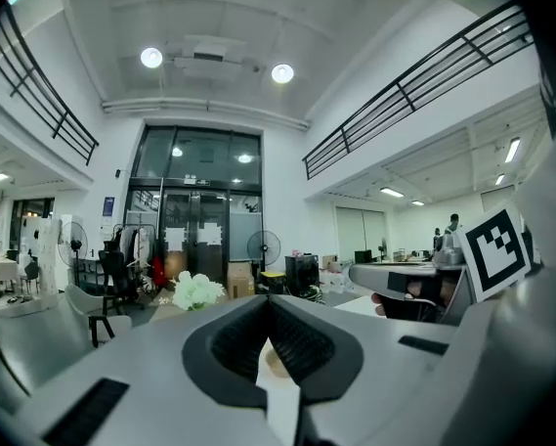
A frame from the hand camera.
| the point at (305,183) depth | 4.99 m. |
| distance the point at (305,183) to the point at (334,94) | 3.19 m. |
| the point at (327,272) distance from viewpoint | 3.85 m. |
